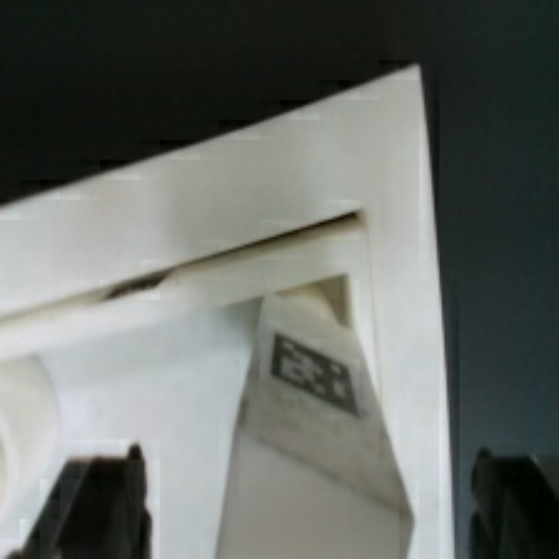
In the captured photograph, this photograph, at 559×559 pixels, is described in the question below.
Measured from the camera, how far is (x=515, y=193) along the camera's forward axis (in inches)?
5.73

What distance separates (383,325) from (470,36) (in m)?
0.069

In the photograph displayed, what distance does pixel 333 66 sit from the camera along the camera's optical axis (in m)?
0.144

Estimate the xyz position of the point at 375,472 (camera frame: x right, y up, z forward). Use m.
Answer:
(0.017, -0.020, 0.072)

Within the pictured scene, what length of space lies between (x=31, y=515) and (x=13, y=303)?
6.3 centimetres

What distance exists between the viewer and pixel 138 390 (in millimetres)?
158

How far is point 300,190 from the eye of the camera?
4.77 inches

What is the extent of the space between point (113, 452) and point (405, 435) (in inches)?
4.50

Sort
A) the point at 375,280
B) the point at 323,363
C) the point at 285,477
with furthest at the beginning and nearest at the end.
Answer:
the point at 375,280 → the point at 323,363 → the point at 285,477

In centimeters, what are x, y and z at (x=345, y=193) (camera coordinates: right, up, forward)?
(1.9, 1.4, 12.1)

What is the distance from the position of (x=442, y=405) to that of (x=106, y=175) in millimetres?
114

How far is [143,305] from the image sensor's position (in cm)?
12.8

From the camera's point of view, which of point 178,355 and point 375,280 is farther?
point 178,355

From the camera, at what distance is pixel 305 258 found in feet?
0.405

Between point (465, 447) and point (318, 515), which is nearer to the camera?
point (318, 515)

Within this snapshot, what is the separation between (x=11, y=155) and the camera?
0.151 m

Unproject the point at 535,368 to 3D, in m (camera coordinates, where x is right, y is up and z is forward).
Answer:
(0.097, -0.020, 0.152)

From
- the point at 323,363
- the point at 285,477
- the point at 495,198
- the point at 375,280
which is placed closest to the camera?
the point at 285,477

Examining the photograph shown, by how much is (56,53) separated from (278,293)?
0.097m

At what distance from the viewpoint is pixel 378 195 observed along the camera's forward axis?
0.396ft

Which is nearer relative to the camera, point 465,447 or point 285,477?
point 285,477

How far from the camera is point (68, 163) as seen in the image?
0.494 feet

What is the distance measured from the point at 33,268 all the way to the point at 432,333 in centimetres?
12.7
